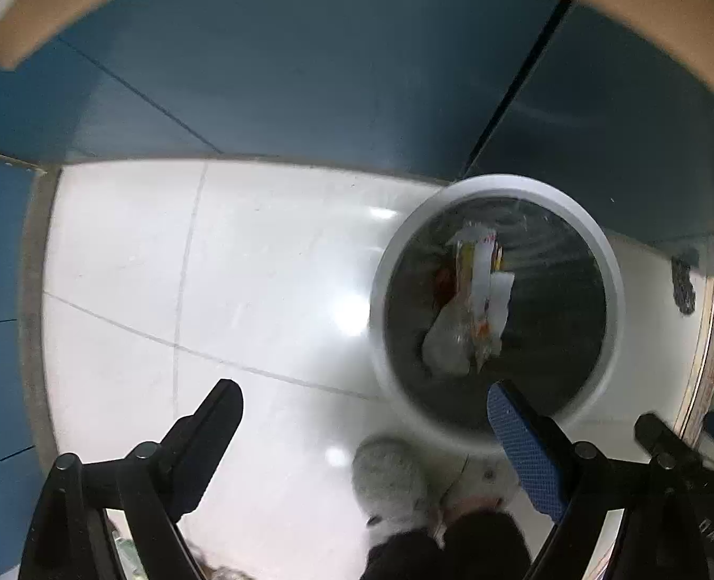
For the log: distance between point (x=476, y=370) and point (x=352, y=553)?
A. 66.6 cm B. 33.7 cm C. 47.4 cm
C. 47.4 cm
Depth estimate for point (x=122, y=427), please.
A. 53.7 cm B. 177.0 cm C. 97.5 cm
A. 53.7 cm
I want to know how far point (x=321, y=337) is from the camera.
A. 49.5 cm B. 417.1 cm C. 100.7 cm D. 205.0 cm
A. 49.5 cm
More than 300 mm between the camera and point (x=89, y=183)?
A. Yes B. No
A. Yes
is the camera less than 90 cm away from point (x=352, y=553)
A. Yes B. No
A. Yes
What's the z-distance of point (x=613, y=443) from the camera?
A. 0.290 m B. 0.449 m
B. 0.449 m
